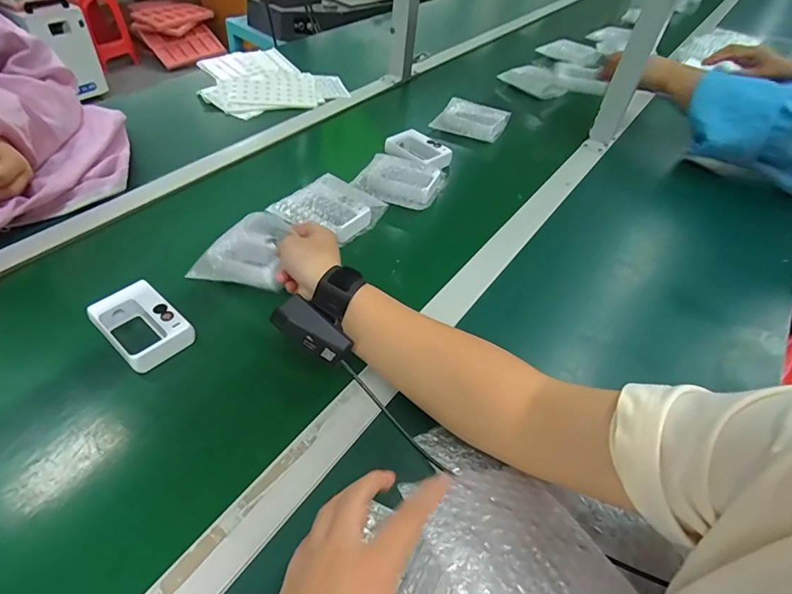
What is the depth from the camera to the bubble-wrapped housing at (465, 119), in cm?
80.5
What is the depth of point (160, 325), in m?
0.437
